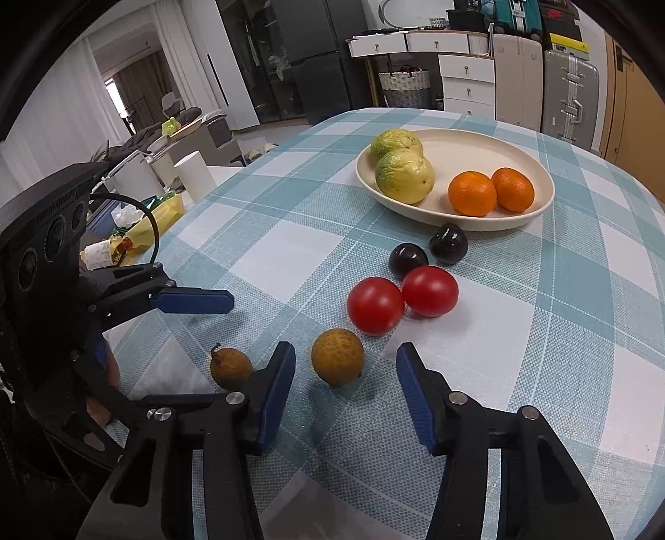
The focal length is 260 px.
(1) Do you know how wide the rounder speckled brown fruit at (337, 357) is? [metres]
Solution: 0.03 m
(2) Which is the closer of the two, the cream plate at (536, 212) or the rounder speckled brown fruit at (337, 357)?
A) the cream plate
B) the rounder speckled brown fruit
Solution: B
